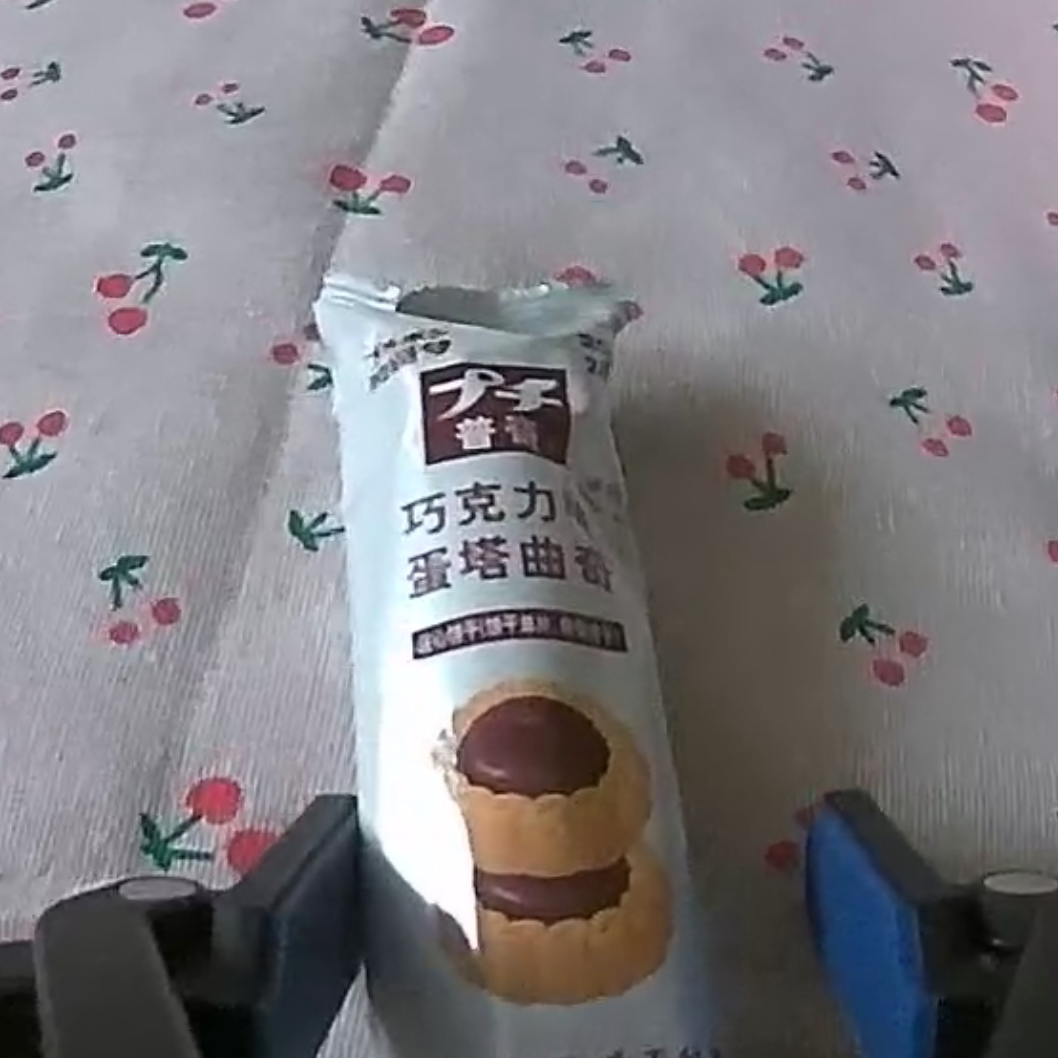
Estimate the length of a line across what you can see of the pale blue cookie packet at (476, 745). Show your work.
Real size ≈ 2.9 cm
Edge pixels: (359, 754), (664, 732)
Size in the image = √((664 − 359)² + (754 − 732)²) = 306 px
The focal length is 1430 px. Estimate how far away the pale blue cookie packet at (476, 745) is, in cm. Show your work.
Depth = focal length × real size ÷ size in the image = 1430 × 2.9 ÷ 306 = 13.6 cm
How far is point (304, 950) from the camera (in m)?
0.111
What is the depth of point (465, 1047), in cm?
11.6
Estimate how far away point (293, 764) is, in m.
0.170
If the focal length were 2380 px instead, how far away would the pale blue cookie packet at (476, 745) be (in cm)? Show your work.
Depth = focal length × real size ÷ size in the image = 2380 × 2.9 ÷ 306 = 22.6 cm
